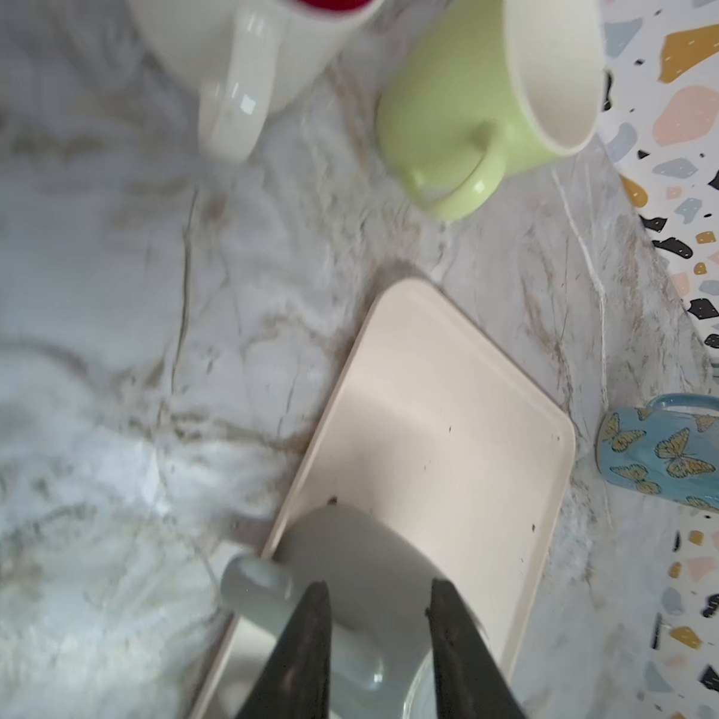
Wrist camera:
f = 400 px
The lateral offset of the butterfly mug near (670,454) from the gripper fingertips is 27.3 cm right.
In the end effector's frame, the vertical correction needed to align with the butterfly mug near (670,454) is 15.2 cm down.
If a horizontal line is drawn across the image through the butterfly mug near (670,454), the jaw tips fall below it.
